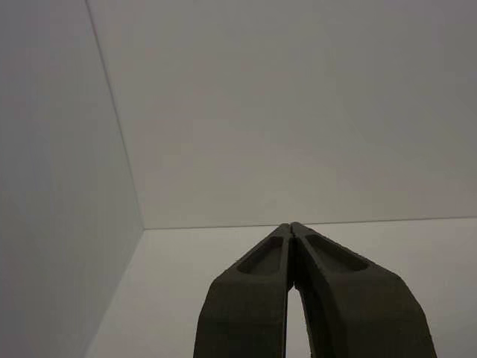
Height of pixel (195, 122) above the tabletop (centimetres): 22
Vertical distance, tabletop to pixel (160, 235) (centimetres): 0
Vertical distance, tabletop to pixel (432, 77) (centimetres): 27
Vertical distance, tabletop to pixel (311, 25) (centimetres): 36
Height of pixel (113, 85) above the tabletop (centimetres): 28
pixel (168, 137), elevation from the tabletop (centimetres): 19
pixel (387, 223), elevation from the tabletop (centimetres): 0
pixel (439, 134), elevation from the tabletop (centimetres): 18
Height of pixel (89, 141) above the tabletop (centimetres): 23
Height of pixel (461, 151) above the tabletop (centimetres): 14
